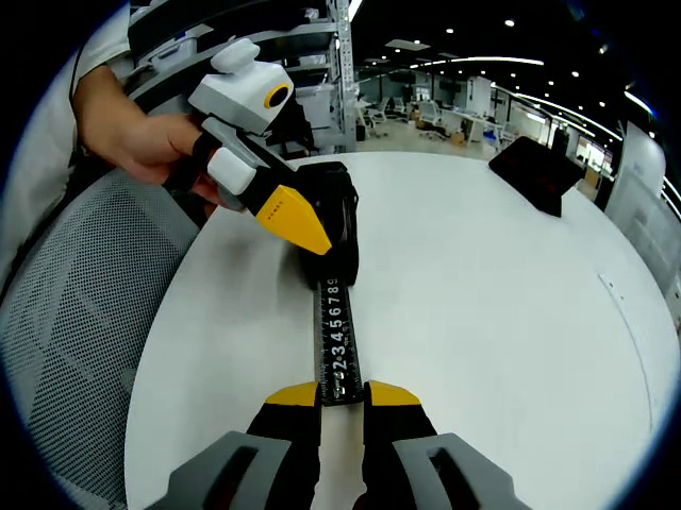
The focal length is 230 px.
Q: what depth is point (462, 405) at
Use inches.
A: about 4.2 in
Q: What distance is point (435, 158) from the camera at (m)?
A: about 0.422 m
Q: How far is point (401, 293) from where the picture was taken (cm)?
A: about 17.3 cm
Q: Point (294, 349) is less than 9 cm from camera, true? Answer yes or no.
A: no
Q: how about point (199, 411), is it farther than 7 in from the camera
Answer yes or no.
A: no
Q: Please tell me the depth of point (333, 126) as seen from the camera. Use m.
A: about 1.033 m
